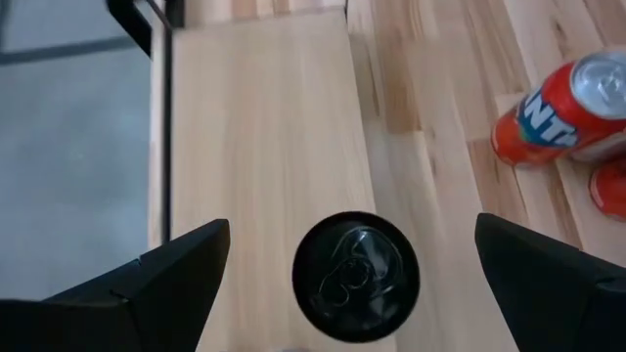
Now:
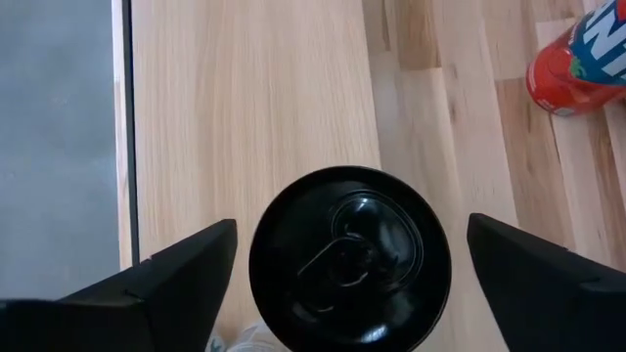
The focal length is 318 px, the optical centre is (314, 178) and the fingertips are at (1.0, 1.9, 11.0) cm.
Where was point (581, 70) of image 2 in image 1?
[527, 136]
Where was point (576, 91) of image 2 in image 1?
[527, 151]
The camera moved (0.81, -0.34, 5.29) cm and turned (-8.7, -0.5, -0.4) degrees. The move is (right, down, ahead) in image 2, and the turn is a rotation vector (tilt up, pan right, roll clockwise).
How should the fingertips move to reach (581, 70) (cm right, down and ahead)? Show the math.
Match in image 1: (527, 136)
Lens distortion: small
Corrected for the turn = (527, 136) rotated by (8.7, 0.5, 0.4) degrees = (538, 87)
Shift in x = 538 - 581 = -43 px
Pixels from centre = 538 - 314 = 224 px
Depth = (focal length * move right - pixels from centre * move ahead) / shift = (318 * 0.81 - 224 * 5.29) / (-43) = (257.58 - 1184.96) / (-43) = -927.38 / (-43) = 21.6 cm
Right of the camera ~ 18.4 cm
Down from the camera ~ -7.5 cm
From the fingertips = (right, down, depth) - fingertips = (18.4, -7.5, 21.6) - (1.0, 1.9, 11.0) = (17.4, -9.4, 10.6) cm
Between the fingers? no
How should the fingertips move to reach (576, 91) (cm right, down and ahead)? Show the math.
Match in image 1: (527, 151)
Lens distortion: small
Corrected for the turn = (527, 151) rotated by (8.7, 0.5, 0.4) degrees = (537, 103)
Shift in x = 537 - 576 = -39 px
Pixels from centre = 537 - 314 = 223 px
Depth = (focal length * move right - pixels from centre * move ahead) / shift = (318 * 0.81 - 223 * 5.29) / (-39) = (257.58 - 1179.67) / (-39) = -922.09 / (-39) = 23.6 cm
Right of the camera ~ 19.7 cm
Down from the camera ~ -6.6 cm
From the fingertips = (right, down, depth) - fingertips = (19.7, -6.6, 23.6) - (1.0, 1.9, 11.0) = (18.7, -8.5, 12.6) cm
Between the fingers? no
